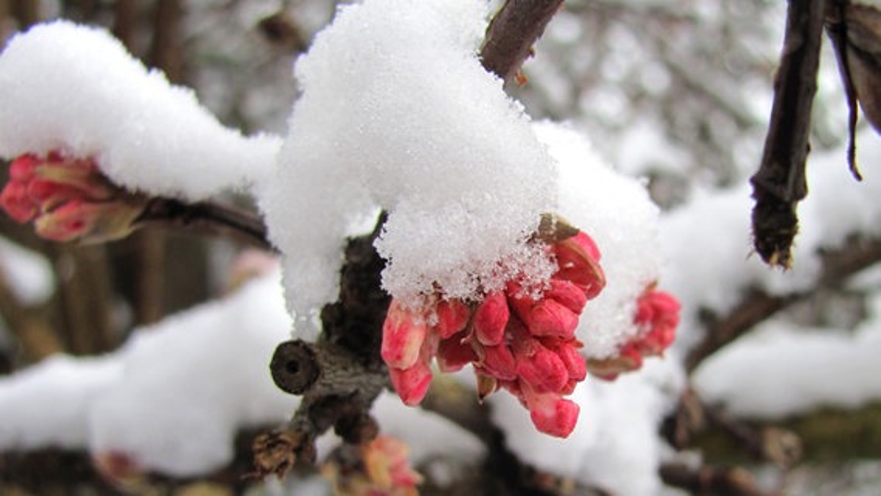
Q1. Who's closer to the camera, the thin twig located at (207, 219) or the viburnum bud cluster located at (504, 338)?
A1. viburnum bud cluster

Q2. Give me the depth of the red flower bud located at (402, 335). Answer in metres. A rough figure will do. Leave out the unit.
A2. 0.12

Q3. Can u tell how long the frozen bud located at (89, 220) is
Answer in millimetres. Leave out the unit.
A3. 14

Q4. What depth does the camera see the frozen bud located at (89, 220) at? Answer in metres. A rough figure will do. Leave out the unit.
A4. 0.15

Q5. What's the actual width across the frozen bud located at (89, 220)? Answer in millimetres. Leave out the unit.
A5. 5

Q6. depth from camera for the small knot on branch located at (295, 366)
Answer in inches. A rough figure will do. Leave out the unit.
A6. 5

